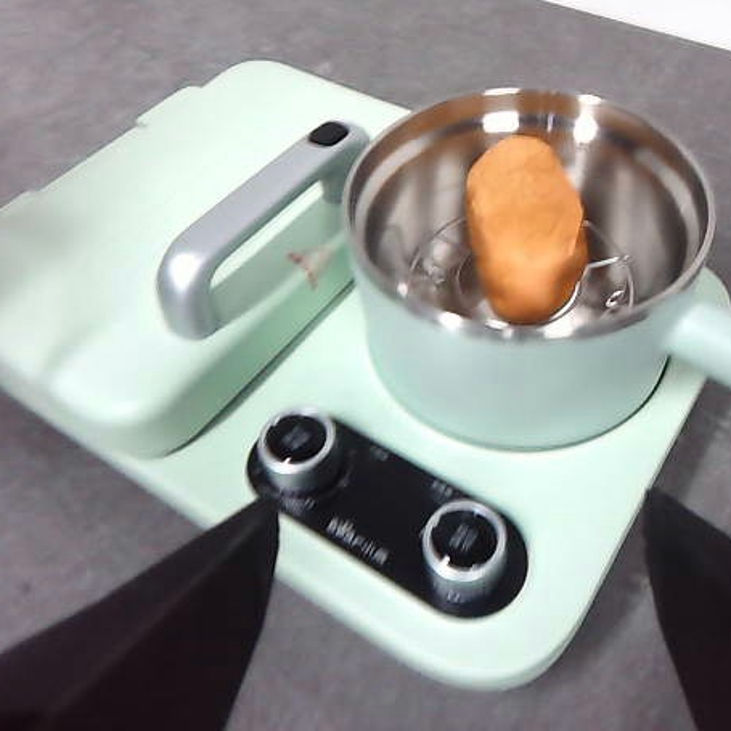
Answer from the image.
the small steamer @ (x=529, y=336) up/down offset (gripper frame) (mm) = down: 21
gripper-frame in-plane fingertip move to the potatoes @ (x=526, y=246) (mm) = right: 27 / up: 0
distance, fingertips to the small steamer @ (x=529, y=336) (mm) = 147
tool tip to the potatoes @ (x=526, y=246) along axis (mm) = 193
